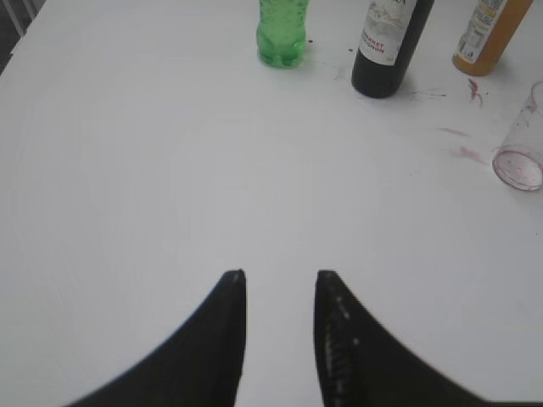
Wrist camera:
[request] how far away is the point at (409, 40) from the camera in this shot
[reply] About 42.4 centimeters.
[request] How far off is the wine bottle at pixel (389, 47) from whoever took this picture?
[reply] About 42.9 centimeters.
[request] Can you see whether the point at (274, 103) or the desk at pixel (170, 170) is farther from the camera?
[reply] The point at (274, 103).
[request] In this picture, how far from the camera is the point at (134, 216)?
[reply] About 36.1 centimeters.
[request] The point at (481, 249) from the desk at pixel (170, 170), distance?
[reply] About 29.0 centimeters.
